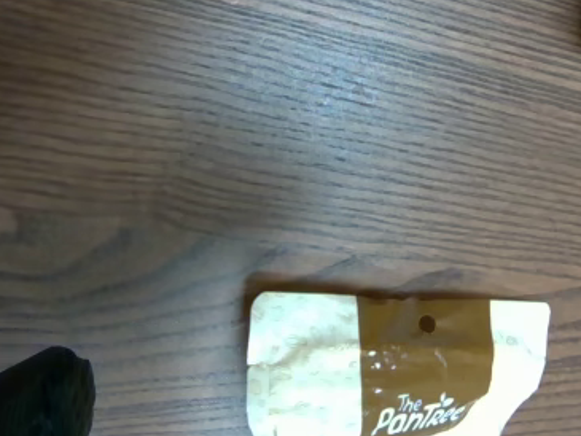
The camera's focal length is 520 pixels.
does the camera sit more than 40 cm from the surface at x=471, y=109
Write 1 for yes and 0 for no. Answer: 0
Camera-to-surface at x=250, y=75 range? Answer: 19.8 cm
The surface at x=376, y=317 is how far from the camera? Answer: 21.4 cm
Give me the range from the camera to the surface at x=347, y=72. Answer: 20.4 cm
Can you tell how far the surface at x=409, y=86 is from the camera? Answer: 20.9 cm
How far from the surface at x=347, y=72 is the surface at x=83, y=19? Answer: 9.8 cm
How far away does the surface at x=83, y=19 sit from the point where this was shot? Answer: 18.3 cm
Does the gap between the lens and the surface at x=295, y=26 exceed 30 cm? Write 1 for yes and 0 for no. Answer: 0
